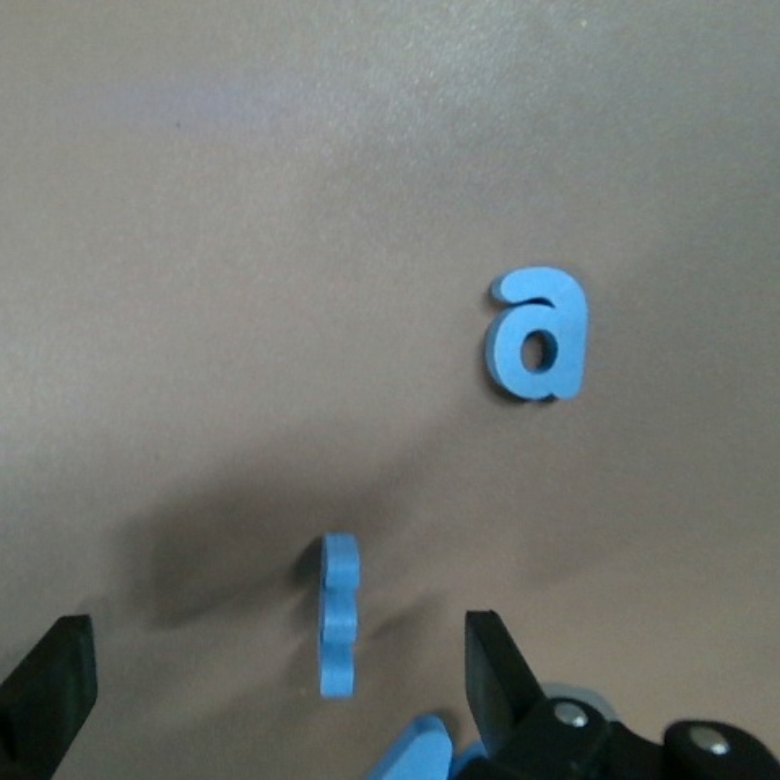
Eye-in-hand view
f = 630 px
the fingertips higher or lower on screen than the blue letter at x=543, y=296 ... lower
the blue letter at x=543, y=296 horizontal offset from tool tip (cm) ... right 6.6
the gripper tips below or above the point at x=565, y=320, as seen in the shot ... below
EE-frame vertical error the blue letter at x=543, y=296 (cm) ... up 8.4
